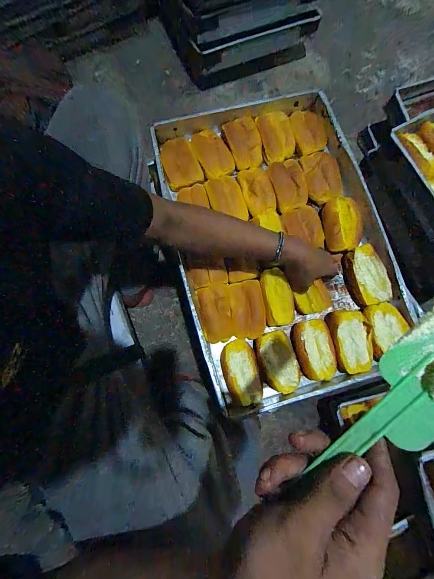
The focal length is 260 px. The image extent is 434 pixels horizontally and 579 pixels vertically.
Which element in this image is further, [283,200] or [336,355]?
[283,200]

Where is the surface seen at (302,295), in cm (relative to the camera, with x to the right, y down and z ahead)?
(17.2, 1.3, 52.4)

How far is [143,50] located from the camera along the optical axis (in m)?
0.858

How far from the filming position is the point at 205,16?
72.7 cm

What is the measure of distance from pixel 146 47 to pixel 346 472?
1.163 metres

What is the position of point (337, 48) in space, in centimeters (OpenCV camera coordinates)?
(43.3, -86.2, 92.9)

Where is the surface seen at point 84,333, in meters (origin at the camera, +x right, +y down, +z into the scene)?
(-0.220, 0.072, 0.431)

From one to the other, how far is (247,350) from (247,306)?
0.088 m

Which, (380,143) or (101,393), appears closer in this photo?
(101,393)

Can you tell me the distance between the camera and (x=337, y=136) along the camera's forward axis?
23.13 inches

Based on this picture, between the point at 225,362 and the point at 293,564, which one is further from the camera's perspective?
the point at 225,362

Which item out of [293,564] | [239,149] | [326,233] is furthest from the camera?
[239,149]

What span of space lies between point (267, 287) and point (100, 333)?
0.329m

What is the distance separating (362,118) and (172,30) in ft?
2.384

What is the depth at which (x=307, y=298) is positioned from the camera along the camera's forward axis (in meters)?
0.521

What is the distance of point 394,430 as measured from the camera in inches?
6.36

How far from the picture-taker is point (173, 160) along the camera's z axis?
0.608m

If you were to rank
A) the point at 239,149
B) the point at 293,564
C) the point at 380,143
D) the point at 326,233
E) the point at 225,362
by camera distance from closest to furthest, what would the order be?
the point at 293,564 → the point at 225,362 → the point at 326,233 → the point at 239,149 → the point at 380,143

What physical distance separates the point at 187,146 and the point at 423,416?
2.067 ft

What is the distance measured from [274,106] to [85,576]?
0.812 m

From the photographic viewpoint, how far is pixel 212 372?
0.468m

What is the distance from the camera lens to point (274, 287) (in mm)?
535

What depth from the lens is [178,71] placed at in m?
0.888
